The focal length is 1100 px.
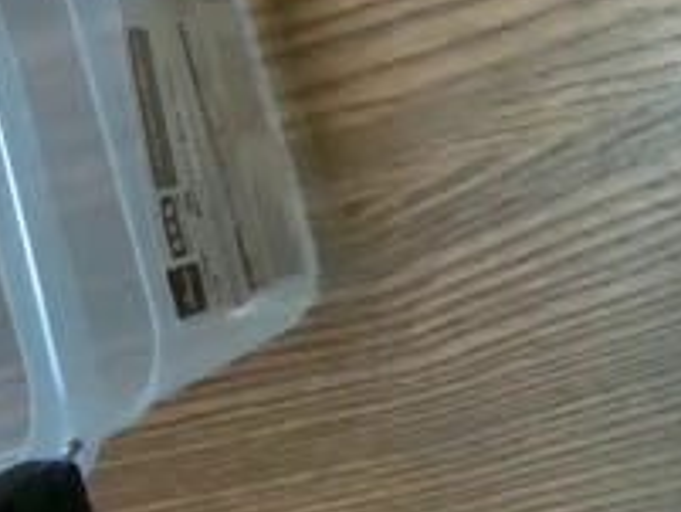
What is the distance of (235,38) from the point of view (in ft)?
0.843

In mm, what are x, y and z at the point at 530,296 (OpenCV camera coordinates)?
(44, 10, 255)

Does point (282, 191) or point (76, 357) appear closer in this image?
point (76, 357)

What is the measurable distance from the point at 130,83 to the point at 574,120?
94 mm

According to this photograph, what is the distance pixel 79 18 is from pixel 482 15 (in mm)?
89

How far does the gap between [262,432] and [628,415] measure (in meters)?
0.096

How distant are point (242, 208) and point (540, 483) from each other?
3.70 inches

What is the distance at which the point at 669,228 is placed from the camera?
0.236 m

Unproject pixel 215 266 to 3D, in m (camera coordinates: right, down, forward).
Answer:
(-0.023, 0.001, 0.230)

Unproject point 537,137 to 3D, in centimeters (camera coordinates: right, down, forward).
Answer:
(4.5, -2.7, 24.7)

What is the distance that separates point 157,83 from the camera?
22.3cm

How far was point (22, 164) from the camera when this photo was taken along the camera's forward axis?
18.6 cm

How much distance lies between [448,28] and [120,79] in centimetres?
7.8

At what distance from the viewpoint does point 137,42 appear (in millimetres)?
220

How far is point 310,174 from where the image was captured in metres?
0.278

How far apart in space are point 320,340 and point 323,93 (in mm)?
61

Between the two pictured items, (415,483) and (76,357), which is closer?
(76,357)

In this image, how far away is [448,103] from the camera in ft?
0.841

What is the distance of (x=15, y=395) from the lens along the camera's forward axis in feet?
1.091

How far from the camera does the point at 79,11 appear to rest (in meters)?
0.206
